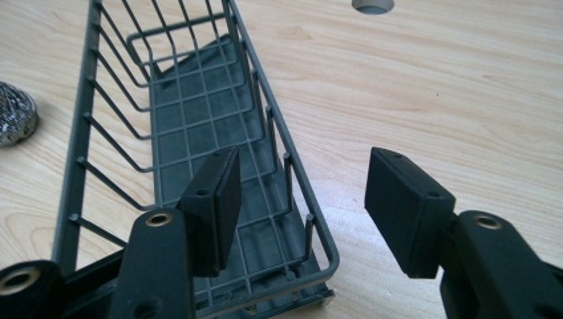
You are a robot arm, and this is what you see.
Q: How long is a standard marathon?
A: About 42.2 kilometres
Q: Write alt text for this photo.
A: A robot gripper reaches over a wooden table beside a dark wire basket.
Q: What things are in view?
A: A dark wire basket, a metallic scouring ball, a light wooden tabletop with a round hole, and black gripper jaws are in view.
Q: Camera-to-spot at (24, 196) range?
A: Close to 23.1 centimeters.
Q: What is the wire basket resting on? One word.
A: Table
